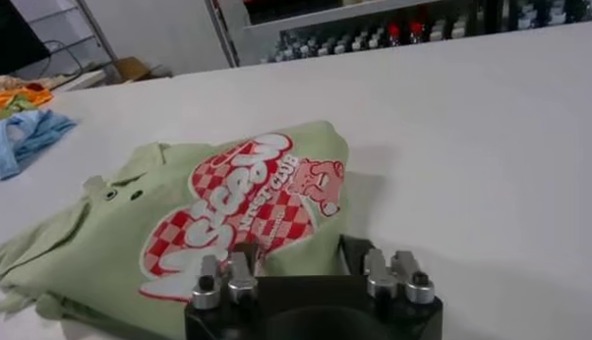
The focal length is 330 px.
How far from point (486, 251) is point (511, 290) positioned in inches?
1.15

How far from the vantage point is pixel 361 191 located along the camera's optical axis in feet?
0.945

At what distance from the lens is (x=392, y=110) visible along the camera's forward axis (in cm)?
37.6

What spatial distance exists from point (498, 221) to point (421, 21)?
3.869 feet

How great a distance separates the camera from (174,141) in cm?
49.0

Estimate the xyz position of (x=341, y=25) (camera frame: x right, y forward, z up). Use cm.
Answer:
(20.5, 147.6, 65.1)

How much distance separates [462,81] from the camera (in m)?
0.379

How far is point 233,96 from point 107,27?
278.9cm

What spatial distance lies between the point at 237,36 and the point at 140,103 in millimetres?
884

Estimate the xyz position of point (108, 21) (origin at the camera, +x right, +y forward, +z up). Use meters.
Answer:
(-1.523, 2.646, 1.208)

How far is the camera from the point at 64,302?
0.259 meters

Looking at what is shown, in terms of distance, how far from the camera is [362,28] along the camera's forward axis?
56.12 inches

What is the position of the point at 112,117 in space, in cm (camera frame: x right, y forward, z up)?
(-37.9, 67.1, 10.8)

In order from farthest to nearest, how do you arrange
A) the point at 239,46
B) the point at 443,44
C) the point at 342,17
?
the point at 239,46
the point at 342,17
the point at 443,44

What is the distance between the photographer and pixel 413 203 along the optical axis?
0.850ft

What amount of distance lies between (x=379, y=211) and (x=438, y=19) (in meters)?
1.263

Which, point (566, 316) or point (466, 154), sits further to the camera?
point (466, 154)

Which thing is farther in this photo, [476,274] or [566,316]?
[476,274]

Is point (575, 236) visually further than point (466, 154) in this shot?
No

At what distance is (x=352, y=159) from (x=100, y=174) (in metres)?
0.377

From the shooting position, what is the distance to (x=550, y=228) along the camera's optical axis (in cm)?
20.8

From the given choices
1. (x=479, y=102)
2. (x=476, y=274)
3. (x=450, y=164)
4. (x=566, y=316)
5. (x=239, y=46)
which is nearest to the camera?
(x=566, y=316)

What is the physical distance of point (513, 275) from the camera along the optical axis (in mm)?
191
